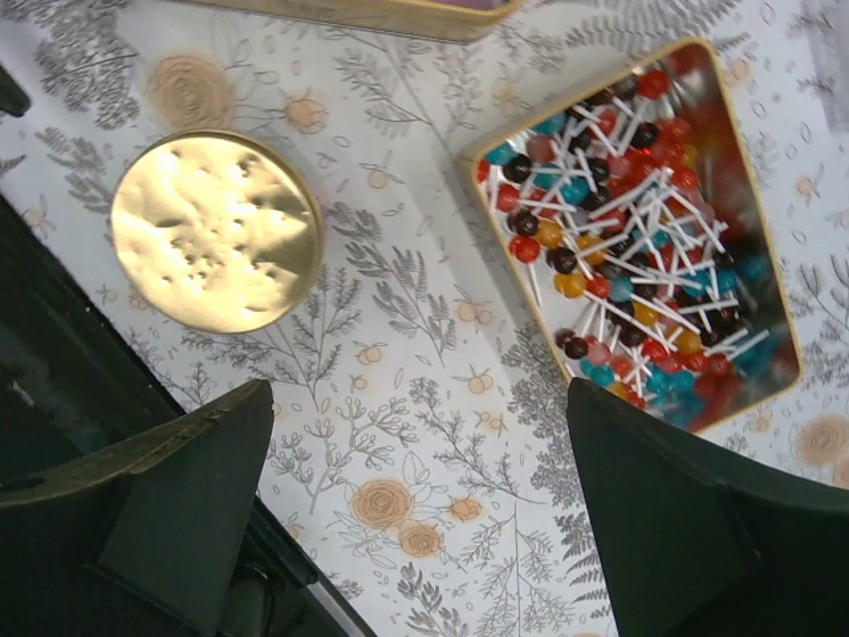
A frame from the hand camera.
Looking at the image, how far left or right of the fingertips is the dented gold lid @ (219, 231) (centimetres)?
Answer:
8.2 to the left
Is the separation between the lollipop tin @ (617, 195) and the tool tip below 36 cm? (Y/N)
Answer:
Y
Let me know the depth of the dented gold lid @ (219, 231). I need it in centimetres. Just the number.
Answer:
20.9
